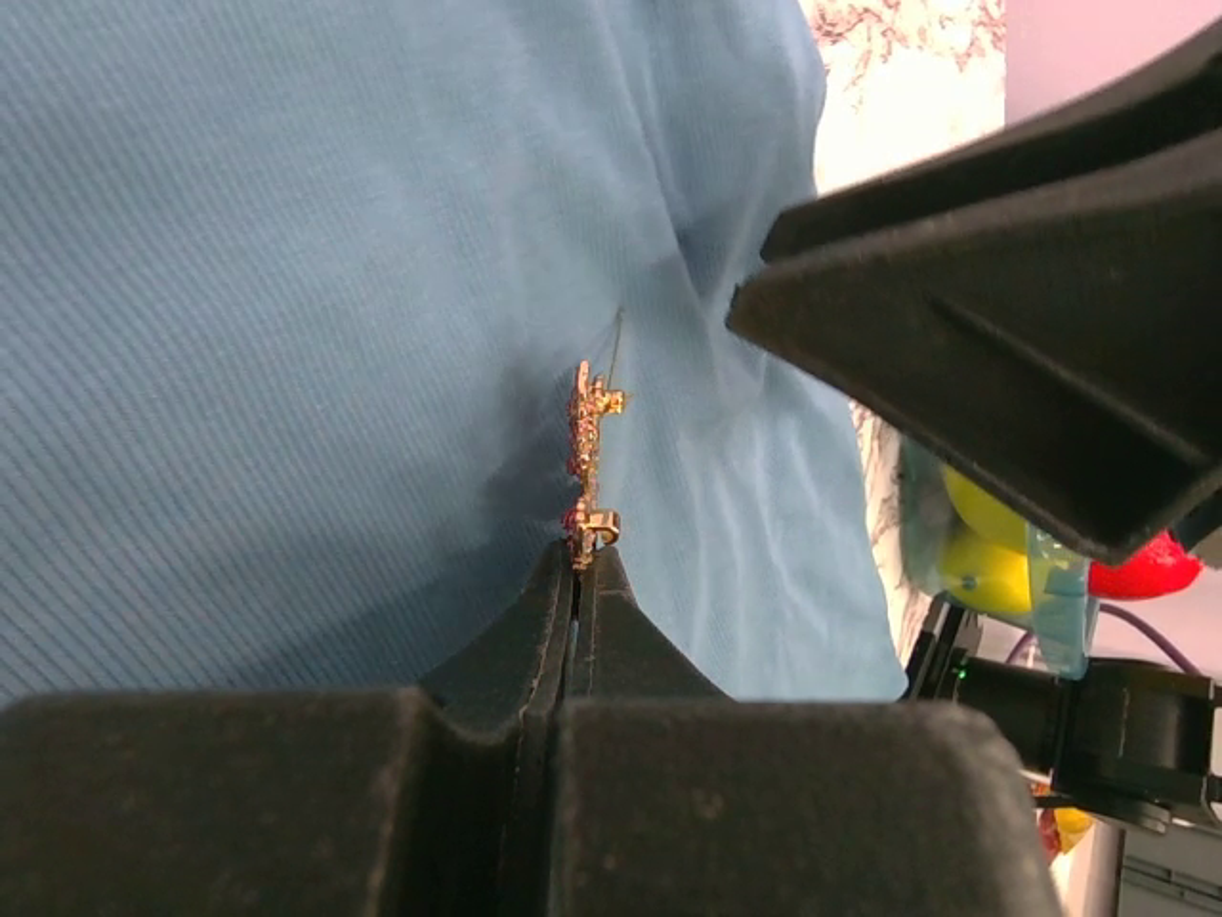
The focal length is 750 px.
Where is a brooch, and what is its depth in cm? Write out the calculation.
Position in the image: (592, 526)
Opposite edges: (587, 567), (600, 376)
Apparent size = √((600 − 587)² + (567 − 376)²) = 191 px
Real size ≈ 3.3 cm
Depth = focal length × real size ÷ apparent size = 750 × 3.3 ÷ 191 = 13.0 cm
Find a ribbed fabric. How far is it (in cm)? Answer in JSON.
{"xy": [319, 239], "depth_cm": 10.5}
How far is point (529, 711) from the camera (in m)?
0.072
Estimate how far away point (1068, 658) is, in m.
0.341
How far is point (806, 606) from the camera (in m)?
0.280
